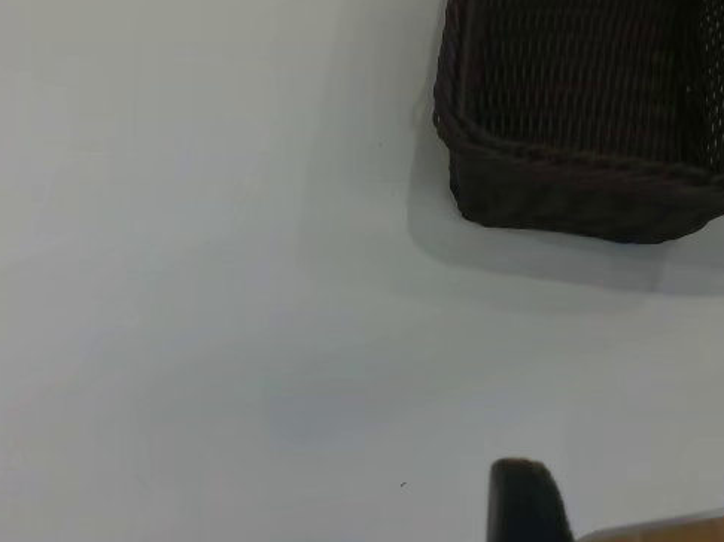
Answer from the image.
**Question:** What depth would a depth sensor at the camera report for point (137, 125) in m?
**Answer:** 0.601 m, roughly.

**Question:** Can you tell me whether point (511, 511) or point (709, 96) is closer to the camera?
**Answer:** The nearer one is point (511, 511).

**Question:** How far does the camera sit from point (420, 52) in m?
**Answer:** 0.627 m or so.

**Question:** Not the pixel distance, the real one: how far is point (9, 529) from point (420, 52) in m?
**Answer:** My estimate is 0.391 m.

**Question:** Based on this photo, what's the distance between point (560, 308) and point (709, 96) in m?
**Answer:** About 0.153 m apart.

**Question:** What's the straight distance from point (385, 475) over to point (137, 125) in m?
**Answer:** About 0.282 m apart.

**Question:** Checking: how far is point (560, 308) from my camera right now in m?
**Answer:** 0.535 m.

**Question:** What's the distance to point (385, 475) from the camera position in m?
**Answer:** Roughly 0.489 m.

